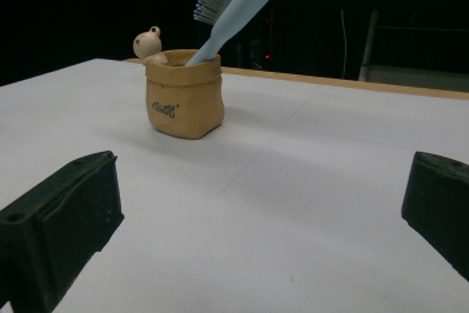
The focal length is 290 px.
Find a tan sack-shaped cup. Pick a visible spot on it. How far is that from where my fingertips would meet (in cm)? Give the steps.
Where the fingertips would meet: at (257, 162), depth ~ 11.0 cm
Tan sack-shaped cup: at (184, 103), depth ~ 27.7 cm
Forward = object depth - fingertip depth = 27.7 - 11.0 = 16.7 cm
Right of the fingertips ~ -5.6 cm
Down from the fingertips ~ -5.2 cm
Straight-line distance = sqrt(forward**2 + right**2 + down**2) = sqrt(16.7**2 + (-5.6)**2 + (-5.2)**2) = 18.4 cm
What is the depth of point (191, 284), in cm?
15.7
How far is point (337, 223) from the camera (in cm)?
19.1
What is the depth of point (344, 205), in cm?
20.5
